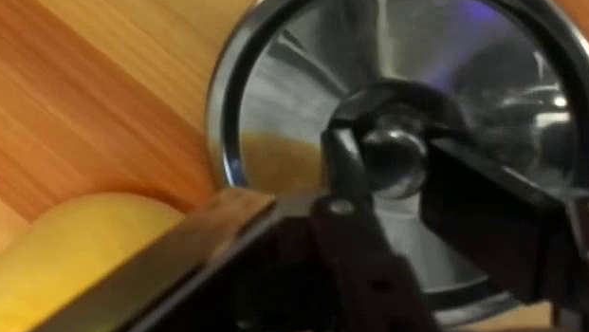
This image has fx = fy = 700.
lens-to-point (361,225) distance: 116 millimetres
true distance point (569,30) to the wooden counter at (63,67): 133 millimetres
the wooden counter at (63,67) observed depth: 195 millimetres
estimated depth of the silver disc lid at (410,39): 167 millimetres
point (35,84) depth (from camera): 199 millimetres
